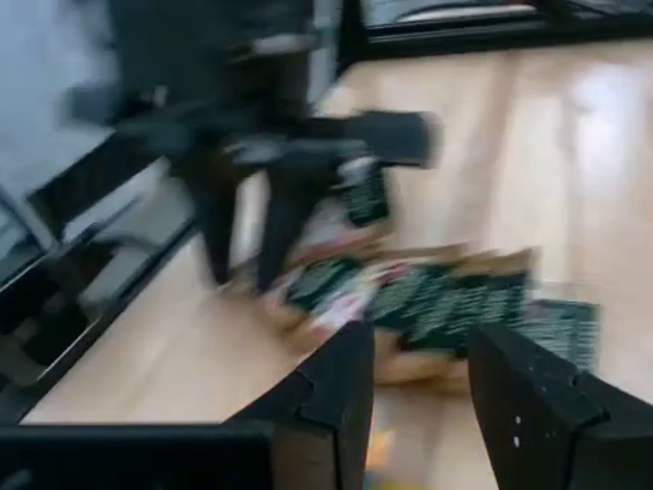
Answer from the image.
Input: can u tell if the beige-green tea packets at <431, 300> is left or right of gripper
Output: right
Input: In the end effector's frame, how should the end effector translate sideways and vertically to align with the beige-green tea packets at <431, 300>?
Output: 0.4 in to the right / 1.2 in down
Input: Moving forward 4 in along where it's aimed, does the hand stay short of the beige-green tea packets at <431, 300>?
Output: no
